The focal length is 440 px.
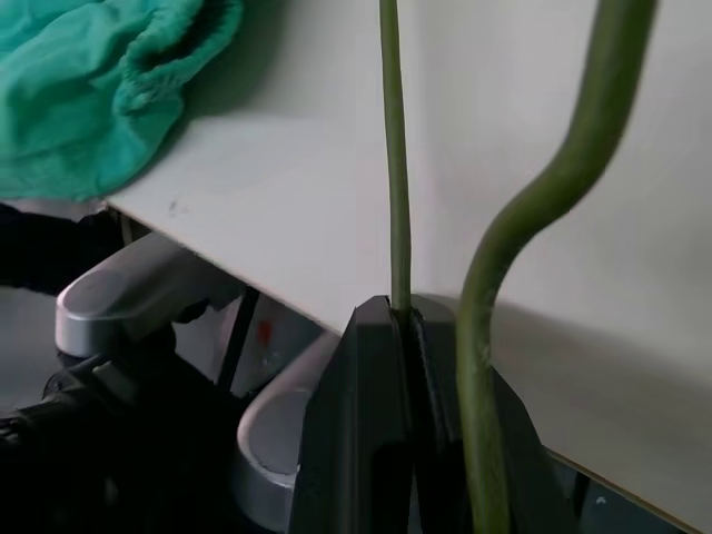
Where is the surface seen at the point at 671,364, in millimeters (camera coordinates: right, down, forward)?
(65, 20, 88)

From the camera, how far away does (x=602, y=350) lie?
93 millimetres

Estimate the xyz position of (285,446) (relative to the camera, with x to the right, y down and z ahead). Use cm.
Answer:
(-4.0, 11.0, 26.8)

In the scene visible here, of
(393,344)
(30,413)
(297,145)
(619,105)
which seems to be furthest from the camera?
(30,413)

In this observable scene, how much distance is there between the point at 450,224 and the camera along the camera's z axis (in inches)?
4.28

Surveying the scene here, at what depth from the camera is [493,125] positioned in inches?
4.09

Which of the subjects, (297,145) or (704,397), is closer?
(704,397)

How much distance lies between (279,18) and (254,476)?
250 millimetres

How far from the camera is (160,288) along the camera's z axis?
38.8 cm

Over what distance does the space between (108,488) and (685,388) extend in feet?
0.928

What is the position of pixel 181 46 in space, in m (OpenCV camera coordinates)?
(-0.052, -0.068, 0.133)

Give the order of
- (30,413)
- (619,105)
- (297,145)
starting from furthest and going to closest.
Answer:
(30,413) > (297,145) > (619,105)

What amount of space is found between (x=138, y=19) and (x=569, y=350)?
154 mm

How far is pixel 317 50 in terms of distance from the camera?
130mm

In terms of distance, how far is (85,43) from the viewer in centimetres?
14.6

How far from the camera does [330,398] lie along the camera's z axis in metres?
0.066

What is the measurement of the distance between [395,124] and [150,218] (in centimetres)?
12.0

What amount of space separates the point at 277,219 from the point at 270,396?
19.1cm

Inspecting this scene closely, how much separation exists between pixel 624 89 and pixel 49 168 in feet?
0.614

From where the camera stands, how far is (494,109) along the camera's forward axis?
0.104 metres

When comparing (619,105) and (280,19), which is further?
(280,19)

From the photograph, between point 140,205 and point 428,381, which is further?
point 140,205

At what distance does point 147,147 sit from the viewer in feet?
0.519
